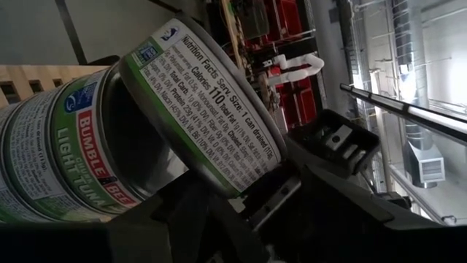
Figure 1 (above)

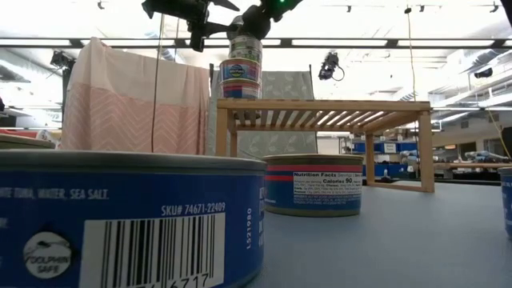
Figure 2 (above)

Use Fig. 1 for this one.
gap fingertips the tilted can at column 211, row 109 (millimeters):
42
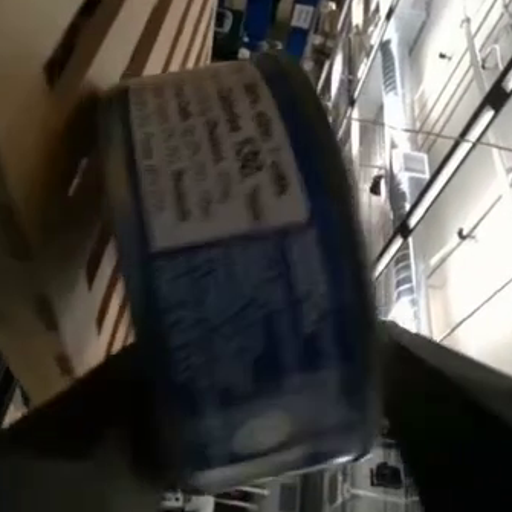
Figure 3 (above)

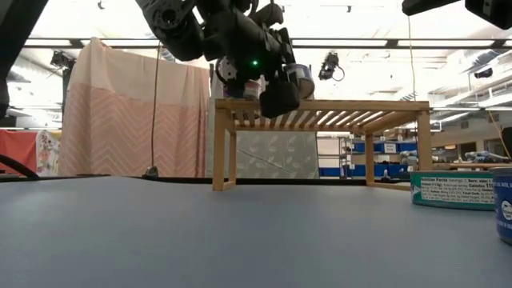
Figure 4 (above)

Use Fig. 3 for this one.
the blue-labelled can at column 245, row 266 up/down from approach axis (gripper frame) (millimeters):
28 up
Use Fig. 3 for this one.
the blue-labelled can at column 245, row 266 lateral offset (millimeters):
8 to the left
